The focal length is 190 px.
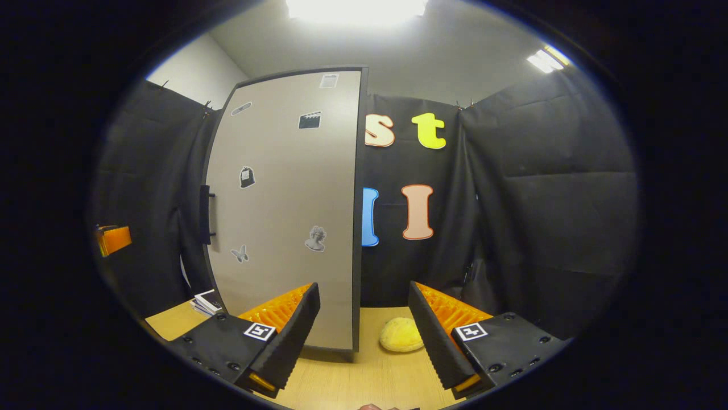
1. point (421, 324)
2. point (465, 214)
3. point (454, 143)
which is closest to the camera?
point (421, 324)

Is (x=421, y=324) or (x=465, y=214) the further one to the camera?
(x=465, y=214)

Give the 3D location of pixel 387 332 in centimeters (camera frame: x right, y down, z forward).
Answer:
(8.5, 56.8, 57.4)

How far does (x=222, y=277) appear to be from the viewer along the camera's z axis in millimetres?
315

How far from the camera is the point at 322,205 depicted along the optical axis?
1.049 feet

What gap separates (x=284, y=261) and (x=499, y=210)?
2.337 feet

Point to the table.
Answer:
[353, 382]

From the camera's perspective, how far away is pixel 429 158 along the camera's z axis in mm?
907

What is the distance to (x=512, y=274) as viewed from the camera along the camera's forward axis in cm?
43.4

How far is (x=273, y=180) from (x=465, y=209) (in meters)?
0.778

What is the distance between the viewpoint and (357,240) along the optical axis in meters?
0.321

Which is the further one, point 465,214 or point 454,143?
point 454,143

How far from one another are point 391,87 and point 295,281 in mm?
1225

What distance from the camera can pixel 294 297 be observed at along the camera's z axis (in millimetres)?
113

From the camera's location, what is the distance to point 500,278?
1.585 ft

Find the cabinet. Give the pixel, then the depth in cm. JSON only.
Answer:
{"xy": [284, 211], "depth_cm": 31.9}

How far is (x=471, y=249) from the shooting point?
713 mm

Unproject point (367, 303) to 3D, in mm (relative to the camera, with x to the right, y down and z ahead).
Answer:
(7, 681, 1022)

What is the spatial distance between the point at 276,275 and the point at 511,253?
0.707 meters
